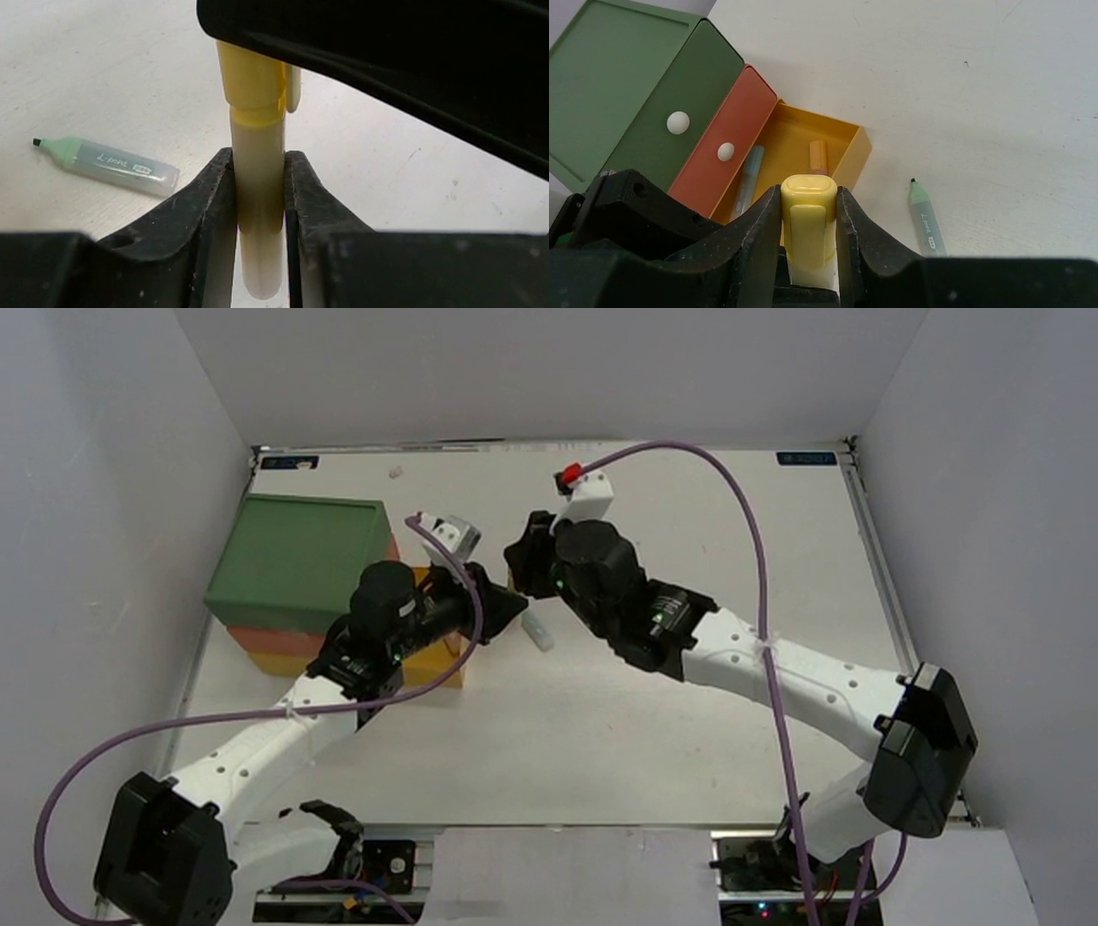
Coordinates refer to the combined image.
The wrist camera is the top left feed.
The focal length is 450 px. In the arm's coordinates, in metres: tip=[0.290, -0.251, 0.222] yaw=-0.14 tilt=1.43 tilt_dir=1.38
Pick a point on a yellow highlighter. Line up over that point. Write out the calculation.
Yellow highlighter: pixel (255, 118)
Where the gripper would land: (262, 160)
Error right in the picture ≈ -0.016 m
Error up in the picture ≈ -0.008 m, after correcting for the viewing angle (in raw pixels, the point is above the landing spot)
Picture right, in the arm's axes = (cos(yaw), sin(yaw)) = (cos(-0.14), sin(-0.14)) = (0.990, -0.140)
Picture up, in the arm's axes = (-sin(yaw), cos(yaw)) = (0.140, 0.990)
Move = error right × picture right + error up × picture up = -0.016 × (0.990, -0.140) + (-0.008) × (0.140, 0.990) = (-0.017, -0.006) m
Goal = tip + move = (0.290, -0.251) + (-0.017, -0.006) = (0.273, -0.257) m
Length of the move = √((-0.017)² + (-0.006)²) = 0.018 m
Lined up before moving (within 0.02 m)? 0.018 < 0.02, so yes
